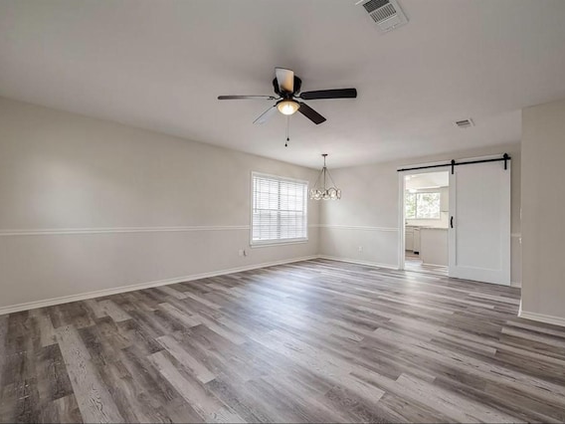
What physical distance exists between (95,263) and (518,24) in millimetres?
5457

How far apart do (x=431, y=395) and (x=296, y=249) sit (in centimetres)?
539

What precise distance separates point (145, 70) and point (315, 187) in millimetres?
5573

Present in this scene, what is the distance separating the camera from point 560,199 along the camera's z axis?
2.98 meters

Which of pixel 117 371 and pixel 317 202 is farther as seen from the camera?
pixel 317 202

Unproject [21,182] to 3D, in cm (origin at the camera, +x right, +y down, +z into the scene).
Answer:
(-334, -38, 347)

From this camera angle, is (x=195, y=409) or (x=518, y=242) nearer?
(x=195, y=409)

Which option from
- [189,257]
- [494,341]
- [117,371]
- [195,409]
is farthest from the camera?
[189,257]

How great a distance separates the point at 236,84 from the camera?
9.38 feet

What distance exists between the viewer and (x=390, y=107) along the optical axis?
3341 millimetres

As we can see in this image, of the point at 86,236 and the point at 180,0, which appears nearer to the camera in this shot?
the point at 180,0

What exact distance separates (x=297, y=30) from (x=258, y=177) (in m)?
4.28

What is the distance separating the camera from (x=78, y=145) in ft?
12.7

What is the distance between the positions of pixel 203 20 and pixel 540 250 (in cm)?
439

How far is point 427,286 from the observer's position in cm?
459

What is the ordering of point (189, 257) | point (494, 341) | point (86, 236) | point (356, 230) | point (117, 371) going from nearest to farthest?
point (117, 371)
point (494, 341)
point (86, 236)
point (189, 257)
point (356, 230)

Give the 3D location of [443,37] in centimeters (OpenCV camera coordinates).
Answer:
(129, -139, 202)

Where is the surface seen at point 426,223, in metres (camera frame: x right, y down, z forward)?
(5.20, 0.41, 9.17)

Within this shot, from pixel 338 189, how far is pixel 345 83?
457 cm

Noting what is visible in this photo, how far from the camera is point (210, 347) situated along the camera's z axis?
2452mm

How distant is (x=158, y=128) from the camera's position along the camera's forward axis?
4.43m

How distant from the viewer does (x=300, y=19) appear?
6.29 feet

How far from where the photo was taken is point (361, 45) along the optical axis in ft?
7.09
